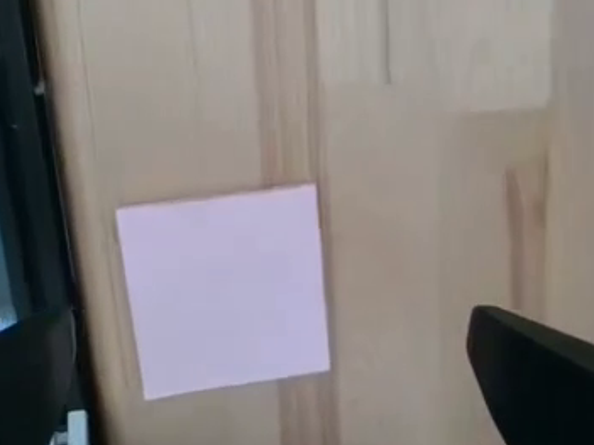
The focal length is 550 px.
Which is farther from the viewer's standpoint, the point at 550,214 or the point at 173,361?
the point at 550,214

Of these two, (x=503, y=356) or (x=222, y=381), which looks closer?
(x=503, y=356)

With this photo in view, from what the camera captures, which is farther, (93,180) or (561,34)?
(561,34)

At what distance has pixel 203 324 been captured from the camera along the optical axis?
0.690ft

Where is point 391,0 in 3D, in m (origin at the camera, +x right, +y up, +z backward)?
(0.034, 0.082, -0.209)

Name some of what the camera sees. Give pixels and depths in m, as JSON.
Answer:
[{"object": "black frame rail", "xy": [22, 134], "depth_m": 0.181}]

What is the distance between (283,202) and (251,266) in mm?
28

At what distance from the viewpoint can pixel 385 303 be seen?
9.19 inches

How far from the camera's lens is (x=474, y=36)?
0.220 m

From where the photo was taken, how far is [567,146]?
0.788 ft

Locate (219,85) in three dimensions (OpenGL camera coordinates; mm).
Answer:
(-29, 50, -199)

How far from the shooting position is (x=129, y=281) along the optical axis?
0.200 meters

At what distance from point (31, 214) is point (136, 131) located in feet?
0.160

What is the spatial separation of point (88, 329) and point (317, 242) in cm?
9.6

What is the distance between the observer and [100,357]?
0.207m

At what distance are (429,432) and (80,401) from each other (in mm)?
154

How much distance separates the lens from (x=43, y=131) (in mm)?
184

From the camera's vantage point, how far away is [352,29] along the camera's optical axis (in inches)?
8.18
